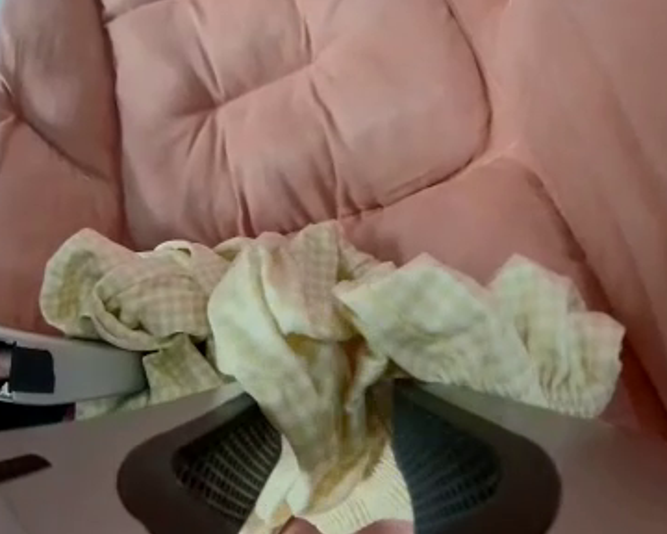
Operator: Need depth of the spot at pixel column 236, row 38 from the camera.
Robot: 20.5 cm
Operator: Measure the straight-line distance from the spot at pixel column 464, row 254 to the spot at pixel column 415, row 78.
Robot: 12.7 cm
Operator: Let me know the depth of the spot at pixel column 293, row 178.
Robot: 22.8 cm
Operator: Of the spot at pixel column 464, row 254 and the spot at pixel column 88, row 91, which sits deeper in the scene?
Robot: the spot at pixel column 88, row 91
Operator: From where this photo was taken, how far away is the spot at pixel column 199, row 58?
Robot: 21.5 cm
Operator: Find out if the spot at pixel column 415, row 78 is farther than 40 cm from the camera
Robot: no
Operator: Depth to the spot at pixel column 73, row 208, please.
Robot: 20.9 cm
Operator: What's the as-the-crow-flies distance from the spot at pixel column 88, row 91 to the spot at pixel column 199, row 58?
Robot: 13.6 cm
